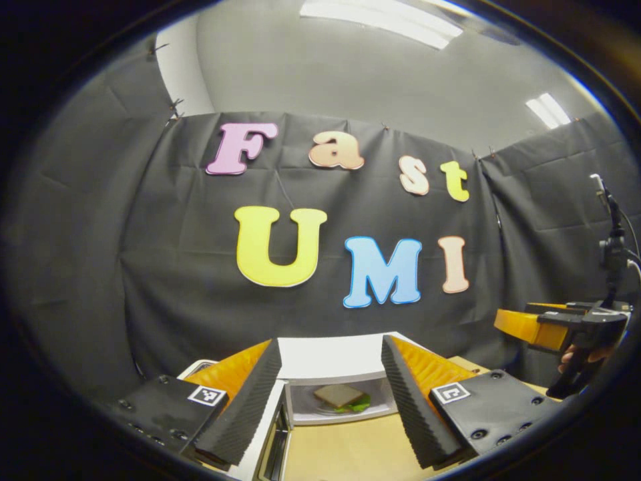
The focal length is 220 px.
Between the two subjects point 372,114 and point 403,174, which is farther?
point 372,114

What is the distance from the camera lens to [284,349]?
1.774 feet

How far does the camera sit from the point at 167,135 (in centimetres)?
76.1

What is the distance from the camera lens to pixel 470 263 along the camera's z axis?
93.6 centimetres

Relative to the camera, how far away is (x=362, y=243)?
85.0cm

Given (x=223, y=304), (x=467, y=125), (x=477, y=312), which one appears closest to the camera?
(x=223, y=304)

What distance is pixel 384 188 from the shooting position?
916 millimetres

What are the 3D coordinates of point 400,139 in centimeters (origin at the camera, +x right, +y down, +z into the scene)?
(44.3, -64.8, 101.2)

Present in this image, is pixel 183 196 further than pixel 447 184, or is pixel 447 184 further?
pixel 447 184

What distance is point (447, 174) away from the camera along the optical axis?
1.008m

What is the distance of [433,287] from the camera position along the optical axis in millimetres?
873

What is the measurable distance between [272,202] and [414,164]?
745 mm

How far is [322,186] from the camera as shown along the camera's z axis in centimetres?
87.8

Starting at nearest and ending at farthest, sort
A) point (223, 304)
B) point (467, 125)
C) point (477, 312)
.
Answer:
1. point (223, 304)
2. point (477, 312)
3. point (467, 125)

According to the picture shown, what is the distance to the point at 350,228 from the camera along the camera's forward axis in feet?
2.803

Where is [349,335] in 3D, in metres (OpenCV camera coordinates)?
(0.112, 0.427, 0.762)

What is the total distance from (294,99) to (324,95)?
1.192ft

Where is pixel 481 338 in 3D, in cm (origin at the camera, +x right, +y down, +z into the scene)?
(87.7, 60.9, 80.3)

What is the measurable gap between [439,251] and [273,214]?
77.6 cm

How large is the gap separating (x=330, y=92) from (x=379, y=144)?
1.563m

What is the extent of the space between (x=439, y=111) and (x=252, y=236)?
2.539m

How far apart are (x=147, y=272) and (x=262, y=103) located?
2455mm
